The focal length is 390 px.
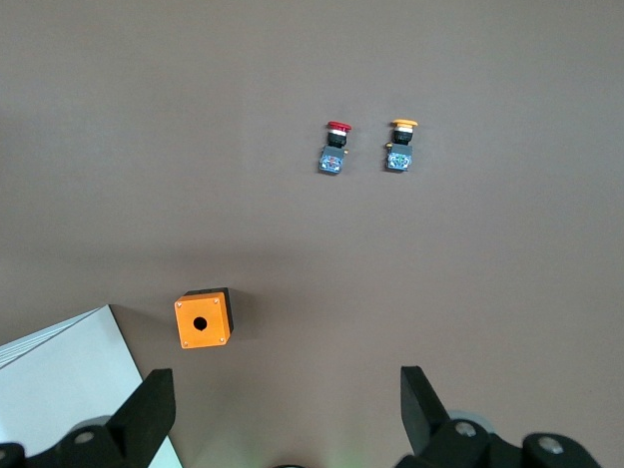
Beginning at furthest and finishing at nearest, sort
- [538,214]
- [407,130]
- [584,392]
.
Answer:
1. [584,392]
2. [538,214]
3. [407,130]

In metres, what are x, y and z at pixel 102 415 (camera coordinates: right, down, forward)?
(-0.293, 0.254, 0.536)

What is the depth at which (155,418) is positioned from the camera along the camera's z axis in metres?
0.131

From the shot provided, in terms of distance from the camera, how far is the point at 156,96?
619 mm

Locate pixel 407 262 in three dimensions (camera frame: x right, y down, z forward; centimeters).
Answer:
(16.1, 4.9, 64.9)

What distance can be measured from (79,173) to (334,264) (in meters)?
0.451

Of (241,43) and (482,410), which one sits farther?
(482,410)

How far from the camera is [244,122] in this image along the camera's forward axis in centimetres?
62.2

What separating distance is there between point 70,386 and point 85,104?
16.97 inches

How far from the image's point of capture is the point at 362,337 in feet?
2.192

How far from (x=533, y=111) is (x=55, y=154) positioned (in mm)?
782

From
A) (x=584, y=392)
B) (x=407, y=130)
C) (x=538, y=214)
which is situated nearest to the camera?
(x=407, y=130)

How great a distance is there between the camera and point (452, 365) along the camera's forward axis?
0.673 metres

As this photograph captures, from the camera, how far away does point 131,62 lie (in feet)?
2.009

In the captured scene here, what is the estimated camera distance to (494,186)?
63.0cm

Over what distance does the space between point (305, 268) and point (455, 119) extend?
1.133ft

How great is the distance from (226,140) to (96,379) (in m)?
0.410

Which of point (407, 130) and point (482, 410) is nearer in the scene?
point (407, 130)

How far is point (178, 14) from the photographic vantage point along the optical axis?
1.973 ft

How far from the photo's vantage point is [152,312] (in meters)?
0.665

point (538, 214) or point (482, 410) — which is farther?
point (482, 410)

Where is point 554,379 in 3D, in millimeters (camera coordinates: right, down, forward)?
(428, 257, 673)

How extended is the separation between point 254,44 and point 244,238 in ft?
1.020
